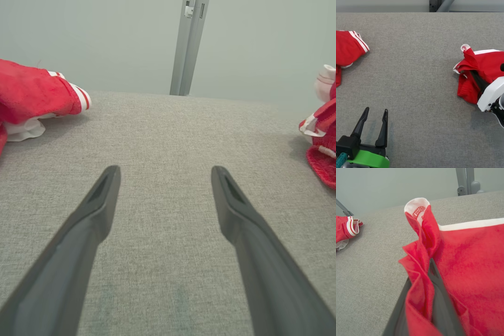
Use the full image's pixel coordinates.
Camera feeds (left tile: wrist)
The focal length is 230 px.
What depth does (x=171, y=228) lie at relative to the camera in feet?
0.601

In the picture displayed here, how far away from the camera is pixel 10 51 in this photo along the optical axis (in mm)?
532

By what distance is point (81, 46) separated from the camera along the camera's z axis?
567mm

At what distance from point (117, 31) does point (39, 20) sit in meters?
0.185

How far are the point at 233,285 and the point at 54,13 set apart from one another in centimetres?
64.2

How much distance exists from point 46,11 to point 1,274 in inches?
23.13

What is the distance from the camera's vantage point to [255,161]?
268mm

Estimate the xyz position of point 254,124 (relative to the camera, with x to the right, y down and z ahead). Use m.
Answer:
(0.130, -0.065, 0.343)

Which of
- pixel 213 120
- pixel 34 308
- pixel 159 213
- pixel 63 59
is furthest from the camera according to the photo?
pixel 63 59

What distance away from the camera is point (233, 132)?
0.311 m

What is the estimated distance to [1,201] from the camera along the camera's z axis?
175 millimetres

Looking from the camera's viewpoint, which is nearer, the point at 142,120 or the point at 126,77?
the point at 142,120

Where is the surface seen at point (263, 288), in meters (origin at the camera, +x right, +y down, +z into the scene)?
(0.027, 0.033, 0.064)

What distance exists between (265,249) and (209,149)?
204mm

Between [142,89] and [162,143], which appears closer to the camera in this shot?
[162,143]

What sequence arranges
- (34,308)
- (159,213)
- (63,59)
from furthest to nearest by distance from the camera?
(63,59), (159,213), (34,308)

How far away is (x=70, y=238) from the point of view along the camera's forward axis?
71 millimetres

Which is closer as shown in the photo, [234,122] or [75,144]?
[75,144]

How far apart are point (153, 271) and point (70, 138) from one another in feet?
0.553

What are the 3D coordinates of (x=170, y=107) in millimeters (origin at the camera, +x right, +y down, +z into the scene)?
(4, -93, 345)

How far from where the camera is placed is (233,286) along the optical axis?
159mm

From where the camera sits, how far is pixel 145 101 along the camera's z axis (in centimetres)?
34.9

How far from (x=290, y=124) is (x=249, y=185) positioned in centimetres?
19.5
